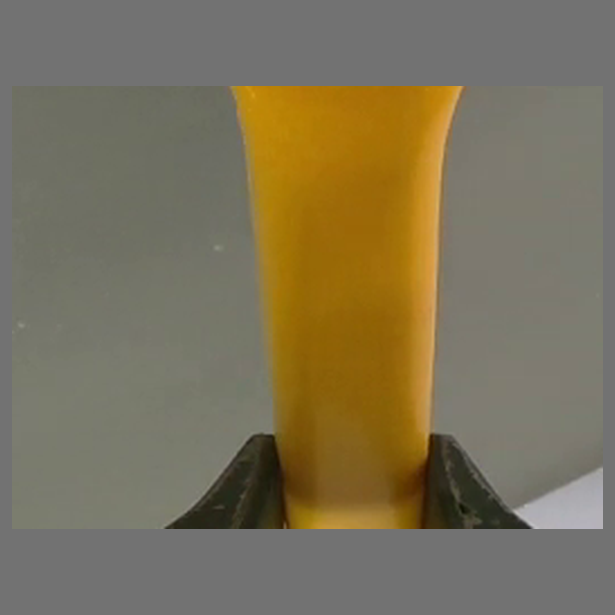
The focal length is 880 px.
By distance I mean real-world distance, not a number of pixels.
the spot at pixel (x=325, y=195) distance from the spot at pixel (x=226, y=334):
12 in
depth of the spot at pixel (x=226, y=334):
16 in
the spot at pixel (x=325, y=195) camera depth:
4 in
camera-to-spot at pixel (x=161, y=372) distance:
16 in
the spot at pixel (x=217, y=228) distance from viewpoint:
15 in
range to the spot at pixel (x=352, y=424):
5 in
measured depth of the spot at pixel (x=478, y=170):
16 in
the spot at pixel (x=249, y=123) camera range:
4 in
